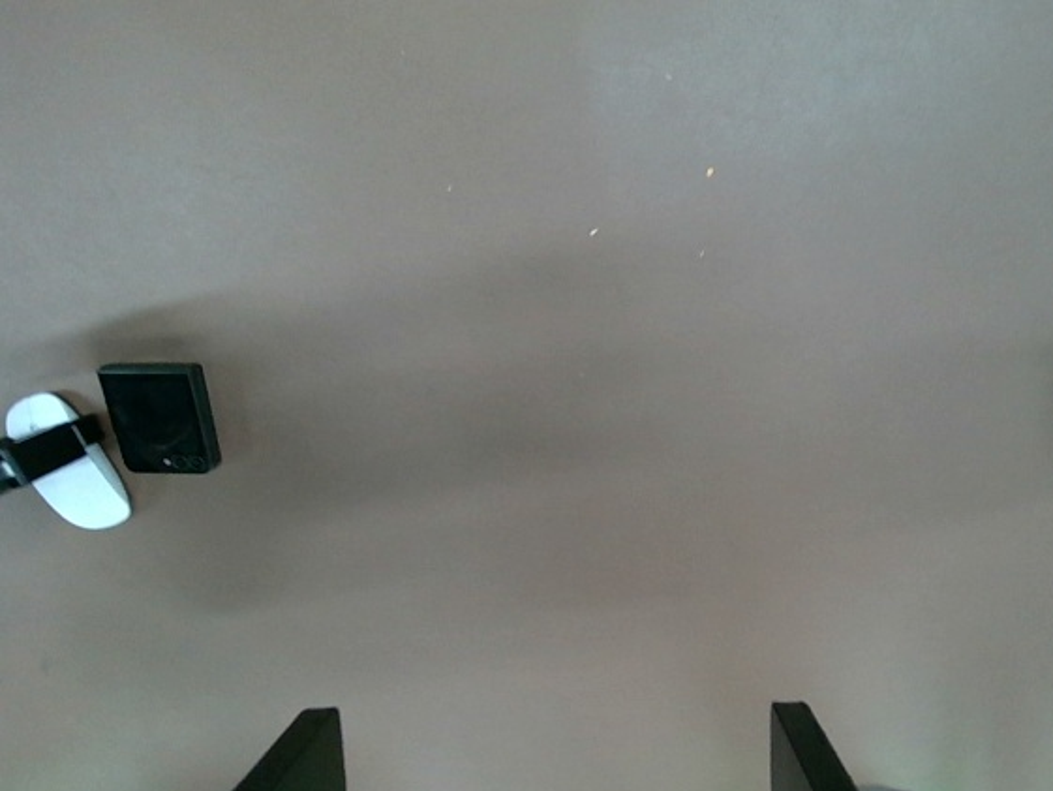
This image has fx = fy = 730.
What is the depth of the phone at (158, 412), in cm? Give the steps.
True size ≈ 8.5 cm
Edge pixels: (149, 364), (171, 473)
Size in the image = sqrt((171 - 149)^2 + (473 - 364)^2) = 111 px
Depth = focal length * true size / size in the image = 730 * 8.5 / 111 = 55.9 cm
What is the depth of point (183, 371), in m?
0.52
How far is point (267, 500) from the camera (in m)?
0.57
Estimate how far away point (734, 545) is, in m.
0.55
